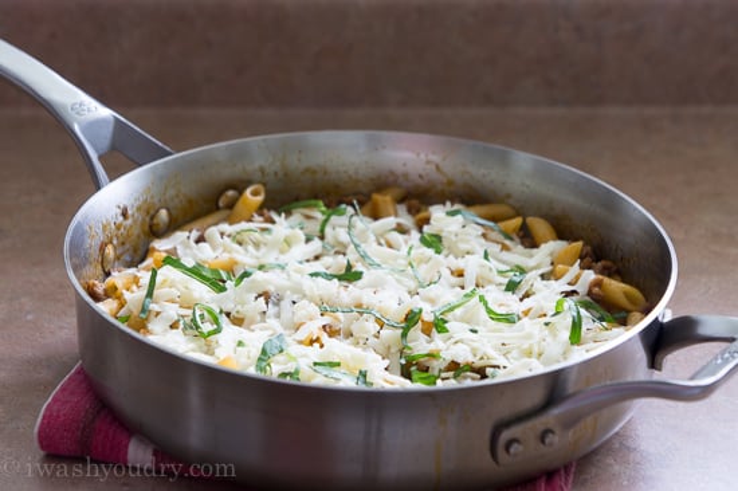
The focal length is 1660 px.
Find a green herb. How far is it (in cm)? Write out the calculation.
Location: (375, 314)
Edge pixels: (320, 307), (417, 319)
Size in pixels = √((417 − 320)² + (319 − 307)²) = 98 px
True size ≈ 4.5 cm
Depth = focal length × true size / size in pixels = 1660 × 4.5 / 98 = 76.2 cm
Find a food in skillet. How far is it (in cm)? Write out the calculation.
Location: (373, 293)
Edge pixels: (87, 289), (643, 297)
Size in pixels = √((643 − 87)² + (297 − 289)²) = 556 px
True size ≈ 26.6 cm
Depth = focal length × true size / size in pixels = 1660 × 26.6 / 556 = 79.4 cm
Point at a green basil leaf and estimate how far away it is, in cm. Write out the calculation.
Location: (197, 274)
Edge pixels: (164, 258), (227, 289)
Size in pixels = √((227 − 164)² + (289 − 258)²) = 70 px
True size ≈ 3.4 cm
Depth = focal length × true size / size in pixels = 1660 × 3.4 / 70 = 80.6 cm
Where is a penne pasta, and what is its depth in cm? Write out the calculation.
Location: (493, 211)
Edge pixels: (467, 208), (517, 212)
Size in pixels = √((517 − 467)² + (212 − 208)²) = 50 px
True size ≈ 2.7 cm
Depth = focal length × true size / size in pixels = 1660 × 2.7 / 50 = 89.6 cm
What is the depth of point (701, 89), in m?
1.171
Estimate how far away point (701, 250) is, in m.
0.952
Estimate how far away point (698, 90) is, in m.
1.172
